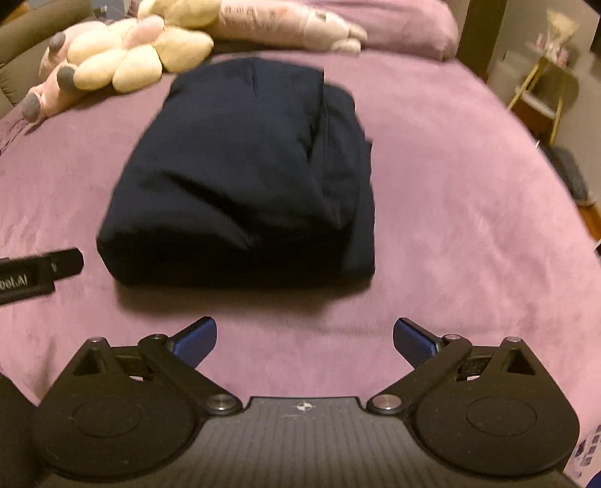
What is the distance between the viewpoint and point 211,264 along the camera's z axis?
0.707 feet

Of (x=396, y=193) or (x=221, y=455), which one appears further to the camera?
(x=396, y=193)

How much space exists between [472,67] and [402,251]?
3372 millimetres

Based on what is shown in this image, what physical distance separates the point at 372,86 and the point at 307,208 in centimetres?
48.2

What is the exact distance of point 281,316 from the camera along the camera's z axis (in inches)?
8.93

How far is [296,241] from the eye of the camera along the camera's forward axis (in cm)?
19.6

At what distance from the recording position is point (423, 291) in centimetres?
23.4

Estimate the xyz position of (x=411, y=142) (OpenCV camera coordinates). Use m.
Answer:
(0.156, -0.167, 0.372)

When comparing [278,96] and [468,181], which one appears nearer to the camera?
[278,96]

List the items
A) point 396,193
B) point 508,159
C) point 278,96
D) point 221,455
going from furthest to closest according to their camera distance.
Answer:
1. point 508,159
2. point 396,193
3. point 278,96
4. point 221,455

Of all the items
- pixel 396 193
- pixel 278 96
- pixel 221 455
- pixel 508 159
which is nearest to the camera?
pixel 221 455

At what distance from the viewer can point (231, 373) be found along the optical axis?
200 mm

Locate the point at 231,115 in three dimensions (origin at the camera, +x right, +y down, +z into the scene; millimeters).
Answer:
(-62, -117, 208)

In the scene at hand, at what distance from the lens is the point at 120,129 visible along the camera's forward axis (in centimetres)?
43.1

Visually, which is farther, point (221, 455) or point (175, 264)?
point (175, 264)

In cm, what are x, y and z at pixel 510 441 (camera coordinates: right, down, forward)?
(4.0, 3.7, 3.5)

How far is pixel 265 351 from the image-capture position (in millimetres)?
210

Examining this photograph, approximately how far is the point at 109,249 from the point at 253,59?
28.1 centimetres

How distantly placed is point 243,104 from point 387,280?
20.2 cm

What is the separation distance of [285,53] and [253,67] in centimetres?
49.0

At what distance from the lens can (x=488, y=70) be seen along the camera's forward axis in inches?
77.78

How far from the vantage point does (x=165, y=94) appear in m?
0.508

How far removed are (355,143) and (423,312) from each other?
164mm
